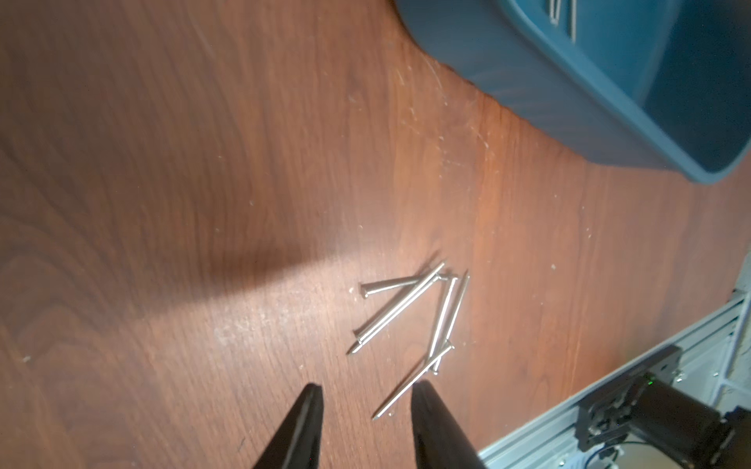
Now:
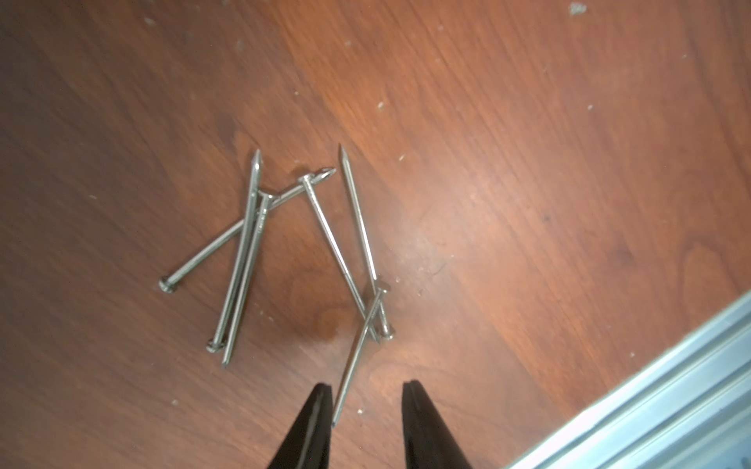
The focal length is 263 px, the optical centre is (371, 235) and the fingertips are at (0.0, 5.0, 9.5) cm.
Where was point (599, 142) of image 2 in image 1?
[538, 319]
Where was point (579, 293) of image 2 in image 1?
[504, 383]
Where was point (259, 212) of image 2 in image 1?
[428, 283]
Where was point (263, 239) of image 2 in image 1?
[420, 296]
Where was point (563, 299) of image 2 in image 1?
[498, 383]
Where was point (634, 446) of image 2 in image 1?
out of view
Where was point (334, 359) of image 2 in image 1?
[400, 374]
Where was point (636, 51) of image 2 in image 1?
[561, 289]
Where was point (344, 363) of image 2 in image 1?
[402, 378]
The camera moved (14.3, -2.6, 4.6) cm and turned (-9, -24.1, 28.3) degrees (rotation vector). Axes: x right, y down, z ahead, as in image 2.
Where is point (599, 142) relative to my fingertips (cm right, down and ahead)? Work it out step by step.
Same point in image 1: (538, 319)
Lens distortion: small
With the camera's turn undone = (538, 319) rotated by (9, 24.1, -28.3) degrees = (784, 138)
Shift in x = 784 - 599 = 185 px
Pixels from centre = 784 - 371 = 413 px
Depth = (focal length * move right - pixels from centre * move ahead) / shift = (263 * 14.3 - 413 * 4.6) / 185 = (3760.9 - 1899.8) / 185 = 1861.1 / 185 = 10.1 cm
Right of the camera: about 8.8 cm
Down from the camera: about -3.4 cm
Offset = (right, down, depth) - fingertips = (8.8, -3.4, 10.1) - (0.0, 5.0, 9.5) = (8.8, -8.4, 0.6) cm
Between the fingers? no
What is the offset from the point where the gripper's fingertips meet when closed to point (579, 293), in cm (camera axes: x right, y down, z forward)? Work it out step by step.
Same point in image 1: (504, 383)
Lens distortion: small
With the camera's turn undone = (504, 383) rotated by (9, 24.1, -28.3) degrees = (752, 246)
Shift in x = 752 - 579 = 173 px
Pixels from centre = 752 - 371 = 381 px
Depth = (focal length * move right - pixels from centre * move ahead) / shift = (263 * 14.3 - 381 * 4.6) / 173 = (3760.9 - 1752.6) / 173 = 2008.3 / 173 = 11.6 cm
Right of the camera: about 9.2 cm
Down from the camera: about 2.4 cm
Offset = (right, down, depth) - fingertips = (9.2, 2.4, 11.6) - (0.0, 5.0, 9.5) = (9.2, -2.6, 2.1) cm
Between the fingers? no
